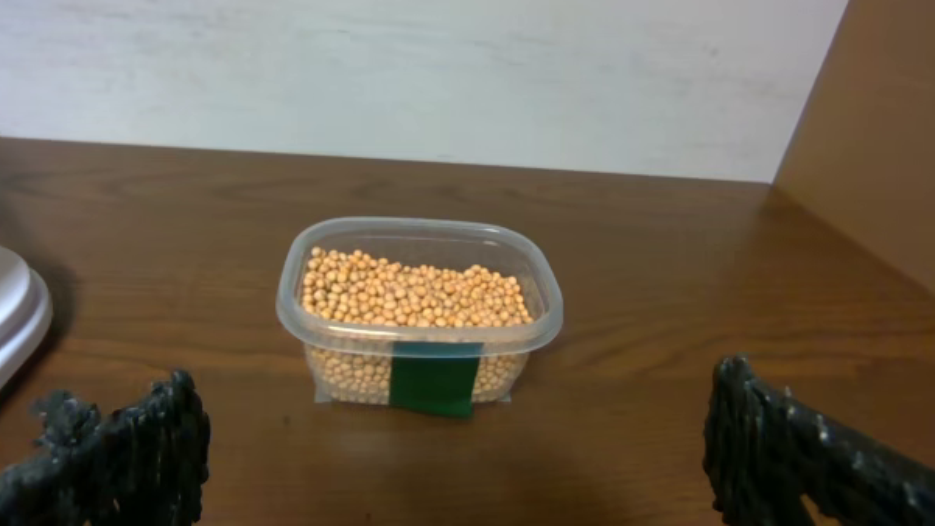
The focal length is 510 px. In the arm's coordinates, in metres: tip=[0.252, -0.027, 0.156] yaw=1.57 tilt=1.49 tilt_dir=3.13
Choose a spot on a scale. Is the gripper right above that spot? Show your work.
Scale: at (2, 301)
Where the gripper would land: below the image
Gap right in the image: about -0.248 m
Gap up in the image: about 0.169 m
Image right, in the arm's axes = (cos(yaw), sin(yaw)) = (cos(1.57), sin(1.57)) = (0.001, 1.000)
Image up, in the arm's axes = (-sin(yaw), cos(yaw)) = (-1.000, 0.001)
Move = gap right * image right + gap up * image up = -0.248 * (0.001, 1.000) + 0.169 * (-1.000, 0.001) = (-0.169, -0.248) m
New position = tip + move = (0.252, -0.027) + (-0.169, -0.248) = (0.083, -0.275) m
Distance to move = sqrt((-0.169)^2 + (-0.248)^2) = 0.300 m
Lined up (within 0.02 m)? 0.300 >= 0.02, so no
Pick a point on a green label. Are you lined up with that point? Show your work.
Green label: at (434, 368)
Where the gripper would land: below the image
Gap right in the image: about 0.004 m
Gap up in the image: about 0.137 m
Image right, in the arm's axes = (cos(yaw), sin(yaw)) = (cos(1.57), sin(1.57)) = (0.001, 1.000)
Image up, in the arm's axes = (-sin(yaw), cos(yaw)) = (-1.000, 0.001)
Move = gap right * image right + gap up * image up = 0.004 * (0.001, 1.000) + 0.137 * (-1.000, 0.001) = (-0.137, 0.004) m
New position = tip + move = (0.252, -0.027) + (-0.137, 0.004) = (0.115, -0.023) m
Distance to move = sqrt((-0.137)^2 + 0.004^2) = 0.137 m
Lined up (within 0.02 m)? 0.137 >= 0.02, so no
